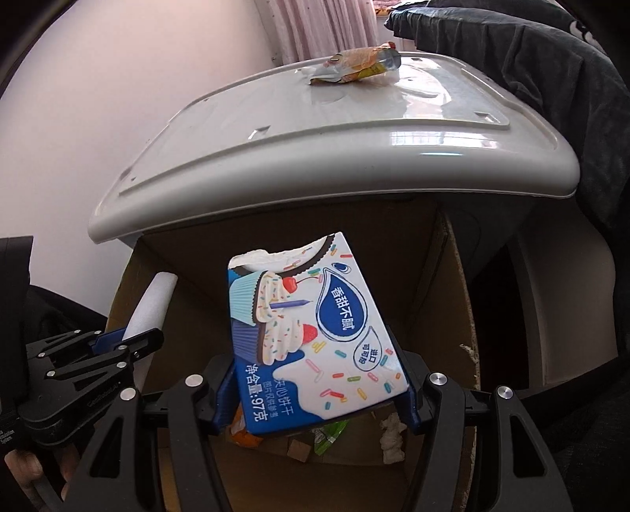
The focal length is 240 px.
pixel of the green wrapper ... (328, 431)
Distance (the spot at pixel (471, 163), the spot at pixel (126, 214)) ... 32.0 cm
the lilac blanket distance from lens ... Lilac blanket not found
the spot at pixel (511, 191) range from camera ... 12.5 cm
